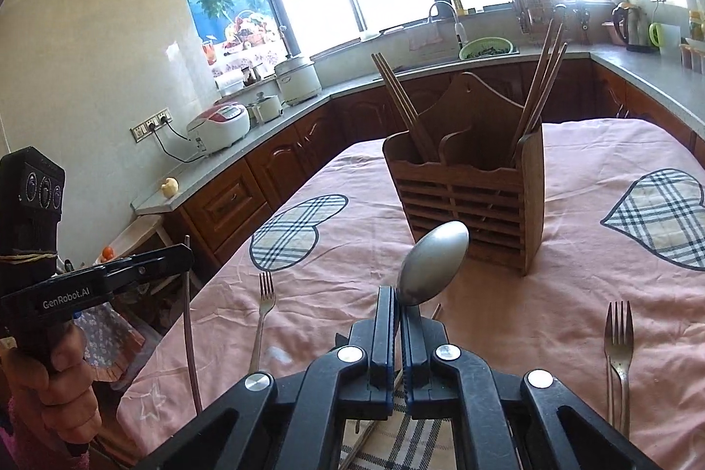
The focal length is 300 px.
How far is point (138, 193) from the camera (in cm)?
111.7
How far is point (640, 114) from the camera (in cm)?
62.3
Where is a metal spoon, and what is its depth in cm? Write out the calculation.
Position in the image: (432, 265)
Edges: (402, 305), (462, 223)
Apparent span = sqrt((462 - 402)^2 + (305 - 223)^2) = 102 px
True span ≈ 3.9 cm
Depth = focal length * true span / apparent span = 300 * 3.9 / 102 = 11.5 cm
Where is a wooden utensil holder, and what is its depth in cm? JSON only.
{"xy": [474, 198], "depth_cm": 26.7}
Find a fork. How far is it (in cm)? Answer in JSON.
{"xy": [618, 349], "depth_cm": 17.4}
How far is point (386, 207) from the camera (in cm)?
46.2
